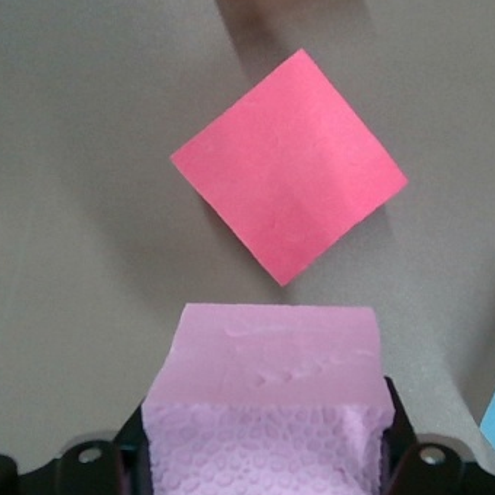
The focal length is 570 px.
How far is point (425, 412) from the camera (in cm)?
27.9
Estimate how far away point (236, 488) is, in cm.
13.8
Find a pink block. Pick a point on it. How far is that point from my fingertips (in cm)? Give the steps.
Where the fingertips would meet: at (274, 424), depth ≈ 16.4 cm
Pink block: at (287, 165), depth ≈ 19.7 cm
Forward = object depth - fingertip depth = 19.7 - 16.4 = 3.3 cm
Right of the fingertips ≈ 0.2 cm
Down from the fingertips ≈ -7.8 cm
Distance = √(forward² + right² + down²) = √(3.3² + 0.2² + (-7.8)²) = 8.5 cm
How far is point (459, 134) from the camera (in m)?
0.261
